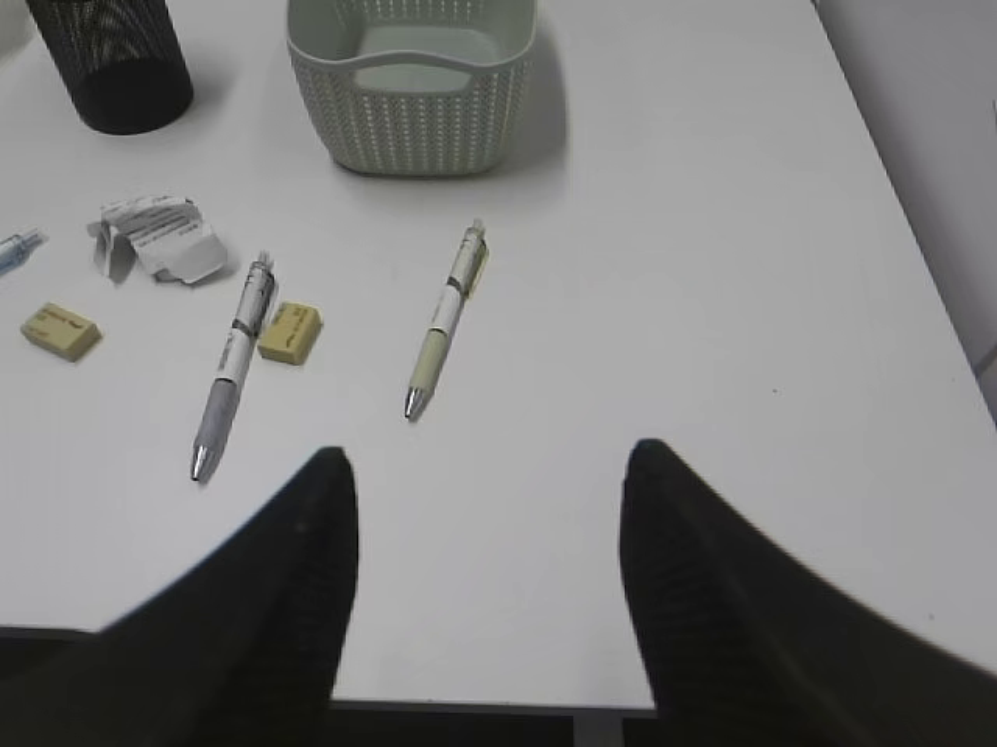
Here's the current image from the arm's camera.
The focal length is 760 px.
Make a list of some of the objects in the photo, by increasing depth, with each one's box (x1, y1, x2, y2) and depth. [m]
gray pen: [190, 252, 276, 482], 0.366 m
small yellow block: [22, 303, 101, 361], 0.400 m
small yellow block: [259, 302, 322, 366], 0.405 m
crumpled white paper: [87, 196, 227, 285], 0.423 m
blue pen: [0, 229, 47, 275], 0.438 m
beige pen: [403, 219, 488, 422], 0.441 m
gray plastic basket: [288, 0, 537, 176], 0.460 m
black mesh cup: [28, 0, 193, 134], 0.488 m

